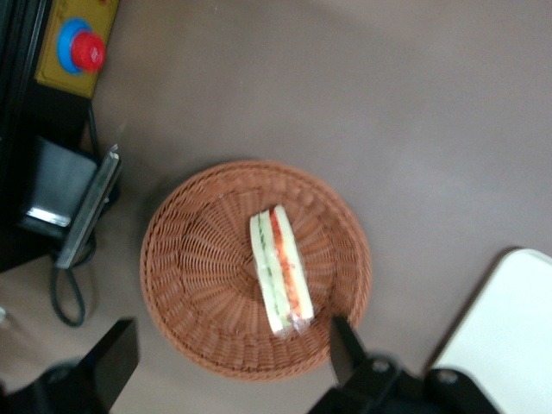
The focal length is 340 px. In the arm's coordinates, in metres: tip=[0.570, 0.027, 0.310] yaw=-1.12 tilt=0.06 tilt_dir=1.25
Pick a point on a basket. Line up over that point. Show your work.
Basket: pixel (172, 284)
Going straight down, the gripper lands at: (276, 229)
Gap right in the picture ≈ -0.147 m
Gap up in the picture ≈ -0.084 m
Picture right, in the arm's axes = (cos(yaw), sin(yaw)) = (cos(-1.12), sin(-1.12)) = (0.436, -0.900)
Picture up, in the arm's axes = (-sin(yaw), cos(yaw)) = (0.900, 0.436)
Move = gap right × picture right + gap up × picture up = -0.147 × (0.436, -0.900) + (-0.084) × (0.900, 0.436) = (-0.140, 0.096) m
New position = tip + move = (0.570, 0.027) + (-0.140, 0.096) = (0.430, 0.123) m
Length of the move = √((-0.140)² + 0.096²) = 0.170 m
Lined up already (within 0.02 m)? 0.170 ≥ 0.02, so no
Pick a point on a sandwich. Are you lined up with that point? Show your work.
Sandwich: pixel (280, 267)
Going straight down, the gripper lands at: (276, 229)
Gap right in the picture ≈ 0.006 m
Gap up in the picture ≈ -0.038 m
Picture right, in the arm's axes = (cos(yaw), sin(yaw)) = (cos(-1.12), sin(-1.12)) = (0.436, -0.900)
Picture up, in the arm's axes = (-sin(yaw), cos(yaw)) = (0.900, 0.436)
Move = gap right × picture right + gap up × picture up = 0.006 × (0.436, -0.900) + (-0.038) × (0.900, 0.436) = (-0.032, -0.022) m
New position = tip + move = (0.570, 0.027) + (-0.032, -0.022) = (0.538, 0.005) m
Length of the move = √((-0.032)² + (-0.022)²) = 0.039 m
Lined up (within 0.02 m)? 0.039 ≥ 0.02, so no
